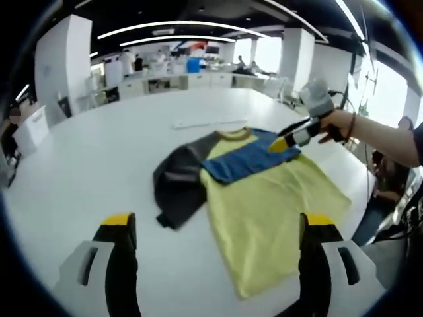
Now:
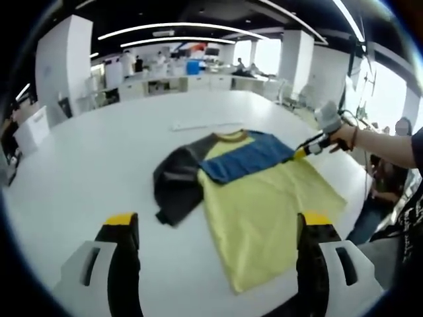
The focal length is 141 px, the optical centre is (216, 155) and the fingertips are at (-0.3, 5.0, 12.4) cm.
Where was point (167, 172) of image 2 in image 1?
[168, 172]
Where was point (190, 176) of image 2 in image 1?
[192, 176]
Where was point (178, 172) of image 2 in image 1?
[180, 172]
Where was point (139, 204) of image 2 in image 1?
[139, 205]
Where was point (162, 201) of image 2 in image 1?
[163, 202]
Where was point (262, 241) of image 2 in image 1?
[267, 244]
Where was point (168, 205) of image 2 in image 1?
[169, 207]
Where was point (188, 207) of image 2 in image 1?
[190, 209]
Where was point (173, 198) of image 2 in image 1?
[175, 200]
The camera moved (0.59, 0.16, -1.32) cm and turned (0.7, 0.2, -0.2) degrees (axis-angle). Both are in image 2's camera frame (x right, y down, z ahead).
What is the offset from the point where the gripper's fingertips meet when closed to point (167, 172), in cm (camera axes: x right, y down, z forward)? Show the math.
Same point in image 1: (168, 172)
Lens distortion: small
With the camera's turn undone = (168, 172) rotated by (-0.7, -0.2, 0.2) degrees = (167, 174)
Disparity in y = 174 - 172 = 2 px, too small to triangulate
Depth ≈ 30.2 cm
Right of the camera ≈ -11.1 cm
Down from the camera ≈ 3.8 cm
From the fingertips = (right, down, depth) - fingertips = (-11.1, 3.8, 30.2) - (-0.3, 5.0, 12.4) = (-10.8, -1.2, 17.8) cm
Would closing now pinch that exact spot? no
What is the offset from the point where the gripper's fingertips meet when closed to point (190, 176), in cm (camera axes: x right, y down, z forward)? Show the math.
Same point in image 1: (192, 176)
Lens distortion: small
With the camera's turn undone = (192, 176) rotated by (-0.7, -0.2, 0.2) degrees = (191, 178)
Disparity in y = 178 - 176 = 2 px, too small to triangulate
Depth ≈ 30.3 cm
Right of the camera ≈ -5.9 cm
Down from the camera ≈ 4.7 cm
From the fingertips = (right, down, depth) - fingertips = (-5.9, 4.7, 30.3) - (-0.3, 5.0, 12.4) = (-5.6, -0.3, 17.9) cm
Would closing now pinch that exact spot? no
